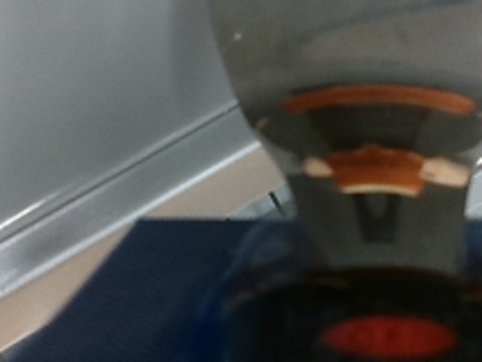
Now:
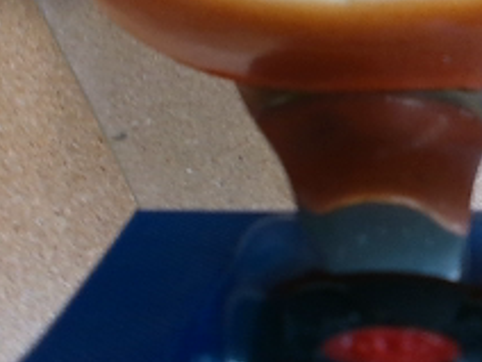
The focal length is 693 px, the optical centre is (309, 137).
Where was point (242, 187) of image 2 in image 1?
out of view
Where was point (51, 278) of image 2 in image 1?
out of view
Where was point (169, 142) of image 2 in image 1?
out of view
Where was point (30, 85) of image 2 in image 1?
out of view
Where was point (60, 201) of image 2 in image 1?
out of view
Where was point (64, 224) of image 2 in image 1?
out of view
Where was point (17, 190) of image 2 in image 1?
out of view
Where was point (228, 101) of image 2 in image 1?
out of view
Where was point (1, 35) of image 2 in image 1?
out of view
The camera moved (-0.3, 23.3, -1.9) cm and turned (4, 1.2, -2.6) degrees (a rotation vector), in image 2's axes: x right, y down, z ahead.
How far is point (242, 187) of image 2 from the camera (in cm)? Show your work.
Match in image 1: out of view, so can't triangulate
Estimated depth ≈ 35.1 cm
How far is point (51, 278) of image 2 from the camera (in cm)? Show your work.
Match in image 1: out of view, so can't triangulate
Estimated depth ≈ 34.0 cm
